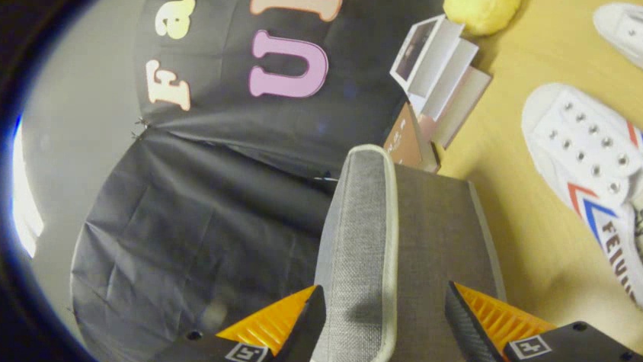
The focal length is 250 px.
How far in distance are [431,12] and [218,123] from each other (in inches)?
38.15

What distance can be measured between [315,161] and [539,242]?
3.184 feet

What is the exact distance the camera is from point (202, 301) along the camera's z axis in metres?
0.760

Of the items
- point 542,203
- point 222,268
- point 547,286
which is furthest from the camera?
point 222,268

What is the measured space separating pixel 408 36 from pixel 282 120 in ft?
1.983

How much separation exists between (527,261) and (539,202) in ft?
0.239

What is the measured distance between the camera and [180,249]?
2.865 ft

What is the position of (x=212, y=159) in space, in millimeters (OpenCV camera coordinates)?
(-526, -117, 1105)

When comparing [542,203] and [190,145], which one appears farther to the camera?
[190,145]

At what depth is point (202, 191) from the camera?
1.034 metres

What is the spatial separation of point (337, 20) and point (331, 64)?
17.9 centimetres

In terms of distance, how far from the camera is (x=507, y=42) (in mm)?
264

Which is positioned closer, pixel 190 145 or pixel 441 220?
pixel 441 220

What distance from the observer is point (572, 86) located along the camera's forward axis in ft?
0.458

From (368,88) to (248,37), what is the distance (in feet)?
1.620

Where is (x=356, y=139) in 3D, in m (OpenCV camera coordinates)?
(0.131, -0.189, 0.962)

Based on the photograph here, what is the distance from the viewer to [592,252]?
10.0 centimetres

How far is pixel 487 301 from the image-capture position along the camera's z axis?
0.308 feet

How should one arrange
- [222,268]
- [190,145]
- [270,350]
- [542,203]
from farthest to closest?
1. [190,145]
2. [222,268]
3. [542,203]
4. [270,350]

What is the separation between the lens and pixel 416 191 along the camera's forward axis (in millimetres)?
241

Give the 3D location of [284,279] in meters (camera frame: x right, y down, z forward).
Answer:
(-0.154, 0.405, 0.851)

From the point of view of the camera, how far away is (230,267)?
0.861 metres

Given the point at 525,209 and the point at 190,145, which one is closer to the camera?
the point at 525,209
